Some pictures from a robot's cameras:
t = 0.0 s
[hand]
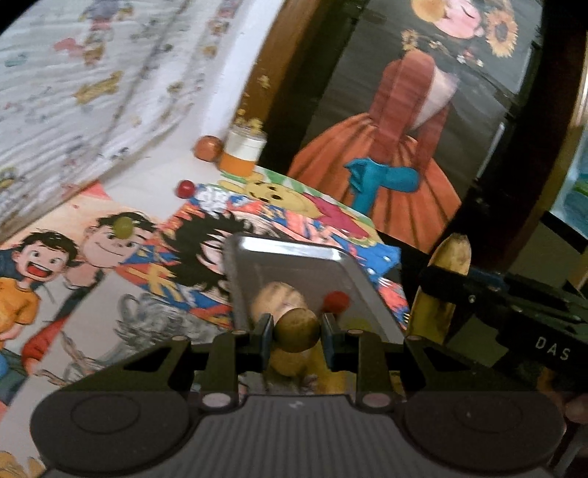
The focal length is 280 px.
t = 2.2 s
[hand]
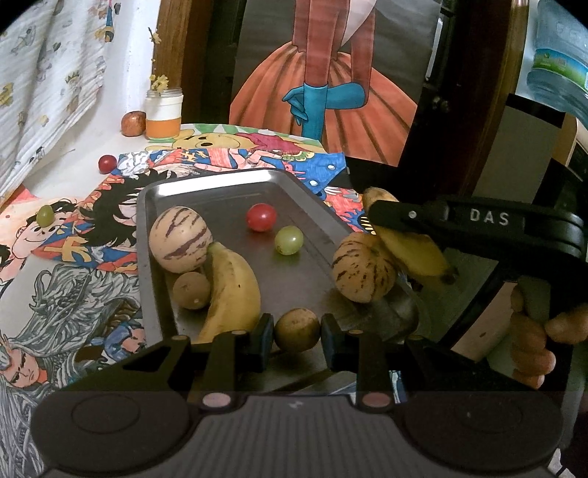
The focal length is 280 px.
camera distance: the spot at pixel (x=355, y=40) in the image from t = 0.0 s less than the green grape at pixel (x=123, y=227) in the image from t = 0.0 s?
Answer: No
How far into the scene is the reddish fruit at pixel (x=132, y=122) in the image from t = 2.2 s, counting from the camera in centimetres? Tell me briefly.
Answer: Its depth is about 47.0 cm.
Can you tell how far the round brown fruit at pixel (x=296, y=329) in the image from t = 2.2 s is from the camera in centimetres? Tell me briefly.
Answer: Looks like 13.5 cm.
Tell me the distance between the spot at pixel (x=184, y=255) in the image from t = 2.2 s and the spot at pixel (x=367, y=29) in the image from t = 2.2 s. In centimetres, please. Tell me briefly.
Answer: 84.7 cm
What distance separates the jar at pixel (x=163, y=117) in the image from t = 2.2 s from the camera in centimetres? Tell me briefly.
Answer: Roughly 45.8 cm.
